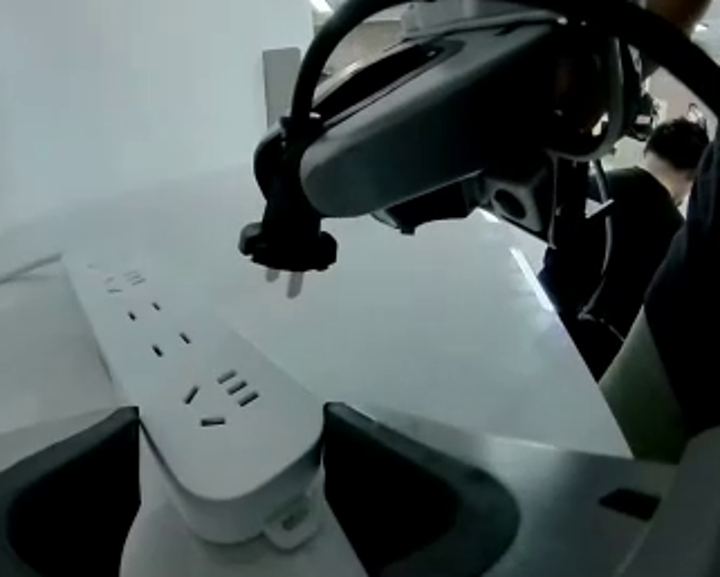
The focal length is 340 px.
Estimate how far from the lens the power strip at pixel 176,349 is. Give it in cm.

10.5

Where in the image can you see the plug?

288,239

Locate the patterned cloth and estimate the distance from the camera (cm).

no patterned cloth in this image

